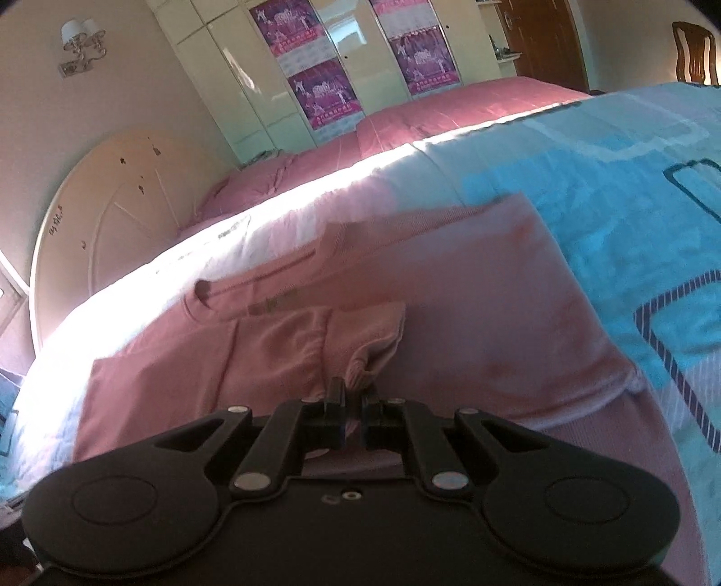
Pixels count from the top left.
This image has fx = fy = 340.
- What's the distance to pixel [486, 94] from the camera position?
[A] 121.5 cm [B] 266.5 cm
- [A] 121.5 cm
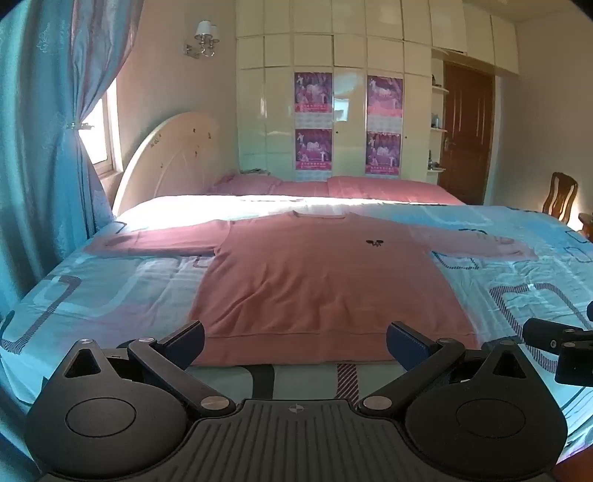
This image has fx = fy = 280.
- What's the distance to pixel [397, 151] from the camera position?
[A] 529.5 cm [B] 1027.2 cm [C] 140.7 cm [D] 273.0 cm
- [D] 273.0 cm
